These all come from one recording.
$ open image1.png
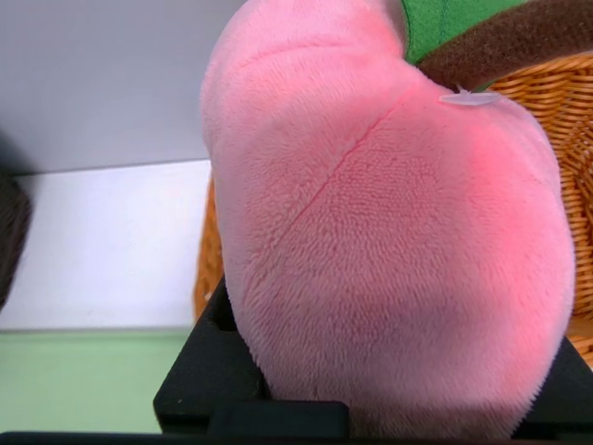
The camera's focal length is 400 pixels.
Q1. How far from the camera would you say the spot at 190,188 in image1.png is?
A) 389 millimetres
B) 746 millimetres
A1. A

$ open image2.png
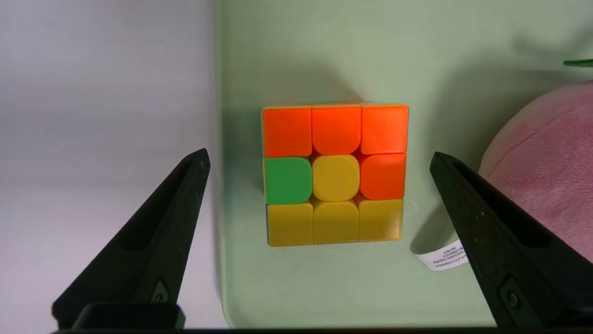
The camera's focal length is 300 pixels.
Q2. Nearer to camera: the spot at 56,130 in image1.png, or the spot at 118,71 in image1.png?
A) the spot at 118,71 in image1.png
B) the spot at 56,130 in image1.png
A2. A

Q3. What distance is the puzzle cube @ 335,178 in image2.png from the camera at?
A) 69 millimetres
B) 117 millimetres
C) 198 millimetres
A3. B

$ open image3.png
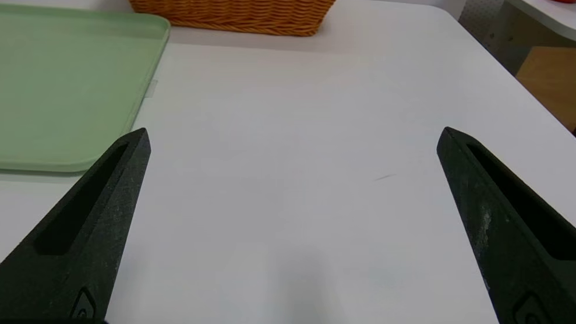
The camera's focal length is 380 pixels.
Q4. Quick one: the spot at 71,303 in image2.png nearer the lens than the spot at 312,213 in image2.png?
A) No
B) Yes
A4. B

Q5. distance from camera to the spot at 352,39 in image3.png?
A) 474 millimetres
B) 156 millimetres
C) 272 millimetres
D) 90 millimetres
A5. A

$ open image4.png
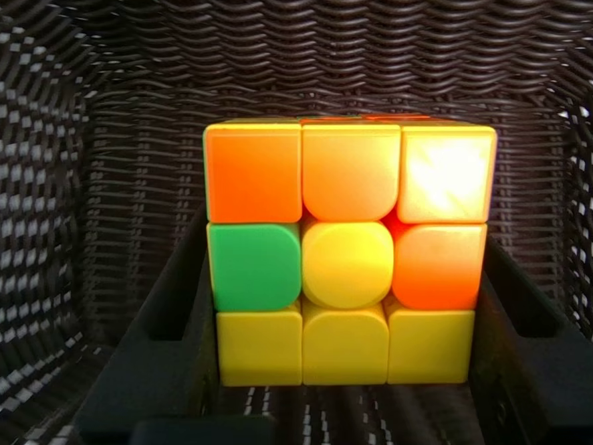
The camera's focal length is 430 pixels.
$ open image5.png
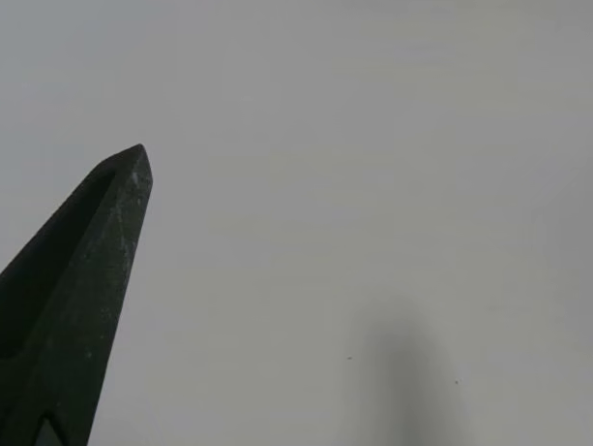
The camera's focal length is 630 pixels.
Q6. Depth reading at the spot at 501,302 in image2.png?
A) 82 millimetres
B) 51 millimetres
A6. A

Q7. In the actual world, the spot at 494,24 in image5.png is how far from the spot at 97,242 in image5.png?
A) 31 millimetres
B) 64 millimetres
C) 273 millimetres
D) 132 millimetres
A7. C

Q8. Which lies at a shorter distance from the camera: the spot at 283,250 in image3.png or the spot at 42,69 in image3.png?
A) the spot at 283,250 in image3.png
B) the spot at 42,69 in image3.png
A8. A

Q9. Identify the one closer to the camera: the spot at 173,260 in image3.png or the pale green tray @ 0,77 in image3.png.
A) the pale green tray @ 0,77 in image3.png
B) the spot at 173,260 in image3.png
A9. B

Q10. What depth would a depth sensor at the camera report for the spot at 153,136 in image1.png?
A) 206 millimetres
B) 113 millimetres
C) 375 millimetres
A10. C

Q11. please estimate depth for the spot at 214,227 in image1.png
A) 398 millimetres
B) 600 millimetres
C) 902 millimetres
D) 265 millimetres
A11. D

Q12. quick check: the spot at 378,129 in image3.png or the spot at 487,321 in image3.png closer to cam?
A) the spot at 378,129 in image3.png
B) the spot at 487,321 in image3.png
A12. B

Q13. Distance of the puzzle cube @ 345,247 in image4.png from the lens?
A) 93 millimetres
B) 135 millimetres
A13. A

